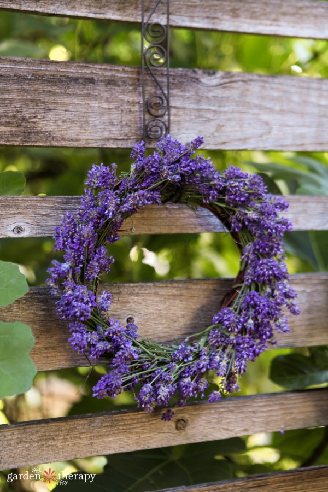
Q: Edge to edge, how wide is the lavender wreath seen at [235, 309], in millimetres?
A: 320 millimetres
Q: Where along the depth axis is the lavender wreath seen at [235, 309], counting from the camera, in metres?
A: 0.87 metres
